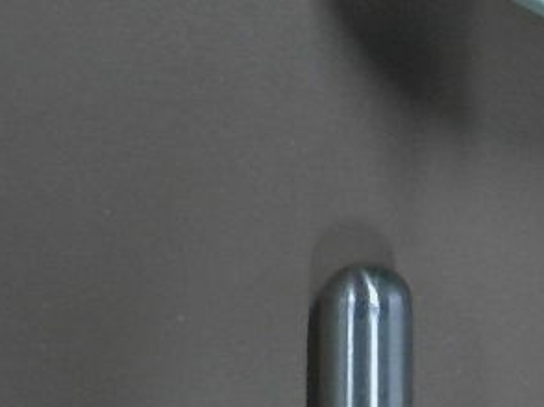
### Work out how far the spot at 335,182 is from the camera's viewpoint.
Roughly 0.24 m

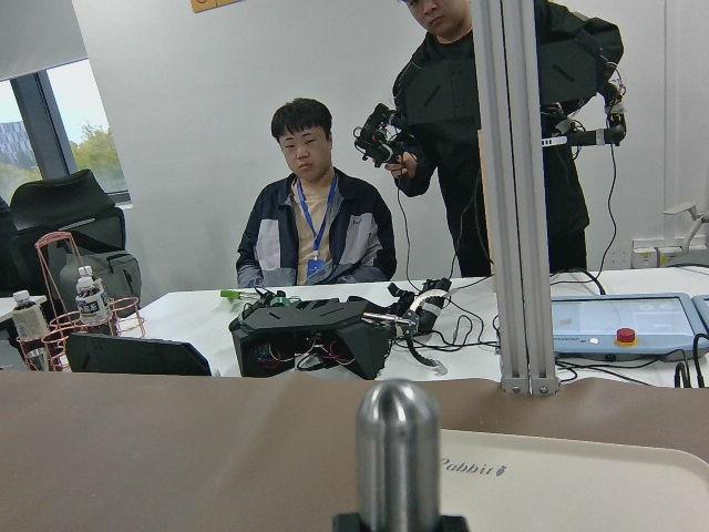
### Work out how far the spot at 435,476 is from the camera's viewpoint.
Roughly 0.13 m

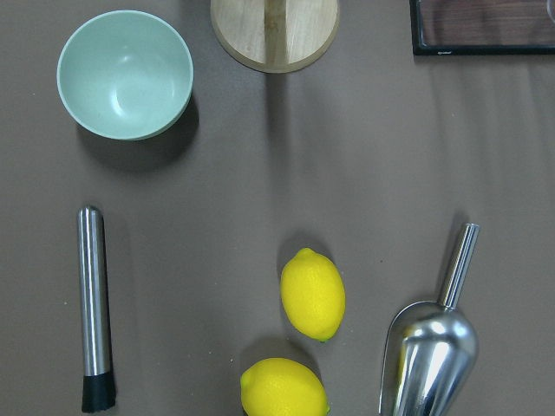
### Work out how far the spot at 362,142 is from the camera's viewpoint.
Roughly 0.46 m

